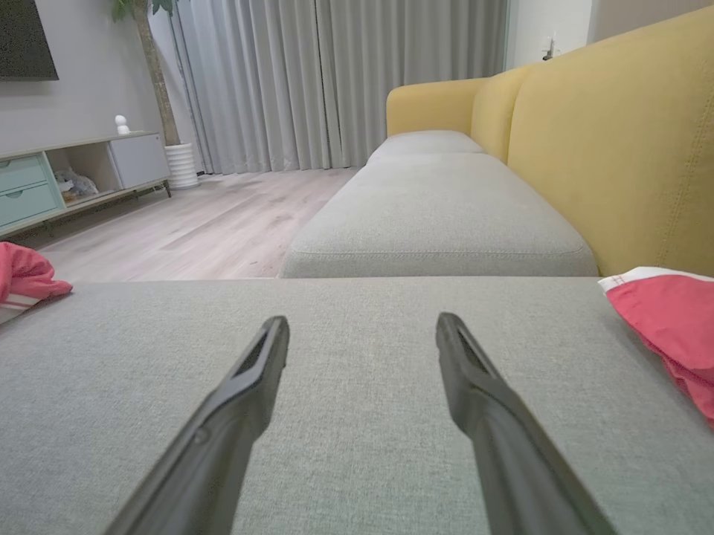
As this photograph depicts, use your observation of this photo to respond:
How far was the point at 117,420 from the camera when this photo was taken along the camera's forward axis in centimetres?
24.2

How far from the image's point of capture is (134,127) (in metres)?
3.09

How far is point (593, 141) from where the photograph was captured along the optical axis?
70.7cm

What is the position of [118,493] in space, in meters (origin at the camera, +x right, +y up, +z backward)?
(-0.135, -0.128, -0.194)

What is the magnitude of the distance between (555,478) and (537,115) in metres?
1.27

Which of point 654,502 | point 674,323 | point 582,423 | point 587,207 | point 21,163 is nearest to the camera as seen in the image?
point 654,502

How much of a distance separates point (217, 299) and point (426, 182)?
68.7cm

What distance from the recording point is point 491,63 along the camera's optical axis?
3.28m

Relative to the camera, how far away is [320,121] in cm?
366.4

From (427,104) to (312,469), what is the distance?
292.6 centimetres

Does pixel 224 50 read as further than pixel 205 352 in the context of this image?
Yes

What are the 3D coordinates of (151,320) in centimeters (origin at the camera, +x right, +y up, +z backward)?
(-21.1, -5.4, -37.0)

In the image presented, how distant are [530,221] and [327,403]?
1.930 ft

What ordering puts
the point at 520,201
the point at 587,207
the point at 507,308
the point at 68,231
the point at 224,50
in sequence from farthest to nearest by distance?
the point at 224,50 > the point at 68,231 > the point at 520,201 > the point at 587,207 > the point at 507,308

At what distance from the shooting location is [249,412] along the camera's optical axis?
7.5 centimetres

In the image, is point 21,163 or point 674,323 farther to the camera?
point 21,163

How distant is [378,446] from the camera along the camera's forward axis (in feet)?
0.68

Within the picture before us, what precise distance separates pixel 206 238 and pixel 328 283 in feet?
5.48

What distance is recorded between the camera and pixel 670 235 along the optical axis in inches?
19.93

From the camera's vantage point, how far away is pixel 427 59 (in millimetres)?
3342

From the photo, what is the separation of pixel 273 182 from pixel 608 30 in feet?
8.33

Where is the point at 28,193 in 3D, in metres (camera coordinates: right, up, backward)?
(-1.728, 0.392, -1.909)

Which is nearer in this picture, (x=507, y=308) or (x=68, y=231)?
(x=507, y=308)
